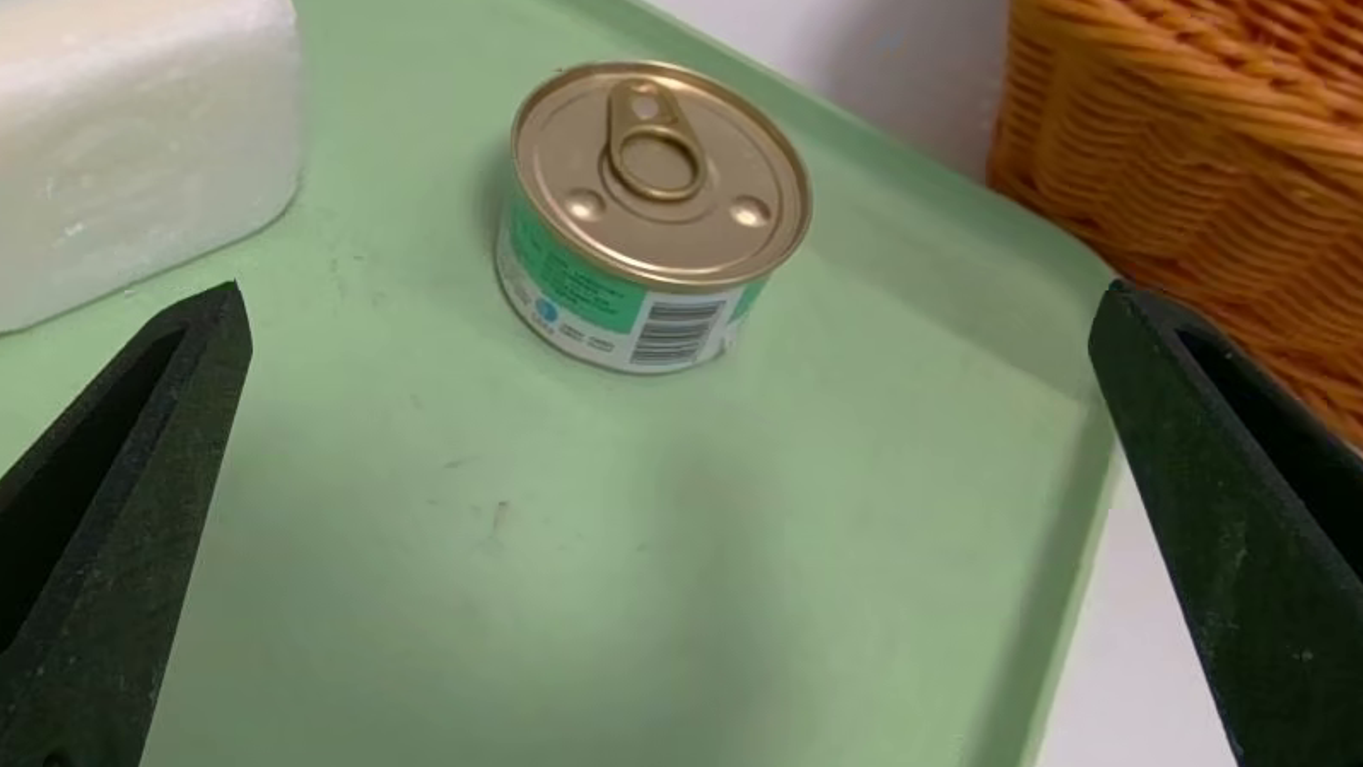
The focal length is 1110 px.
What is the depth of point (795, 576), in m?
0.224
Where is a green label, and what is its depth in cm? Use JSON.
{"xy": [588, 292], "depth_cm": 22.8}
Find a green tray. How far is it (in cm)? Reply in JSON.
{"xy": [619, 646], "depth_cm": 20.8}
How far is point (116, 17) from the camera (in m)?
0.193
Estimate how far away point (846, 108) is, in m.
0.325
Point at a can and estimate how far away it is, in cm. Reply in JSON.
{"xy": [656, 210], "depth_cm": 23.2}
